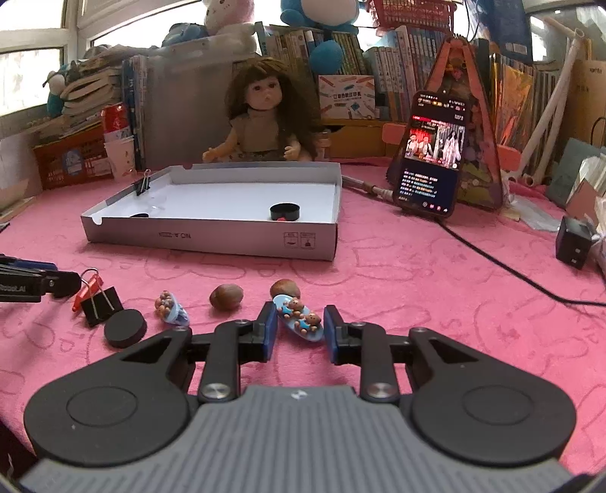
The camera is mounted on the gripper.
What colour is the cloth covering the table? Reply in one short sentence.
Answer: The tablecloth is pink.
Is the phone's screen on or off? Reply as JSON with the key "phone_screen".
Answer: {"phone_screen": "on"}
Can you tell me which is farther away, the binder clip seen at (x=100, y=303) or the white shallow box seen at (x=212, y=241)?
Answer: the white shallow box
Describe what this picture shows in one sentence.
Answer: A black gripper reaches over a cluttered table toward small items, with a shallow box, a doll, a propped-up phone and rows of books behind them.
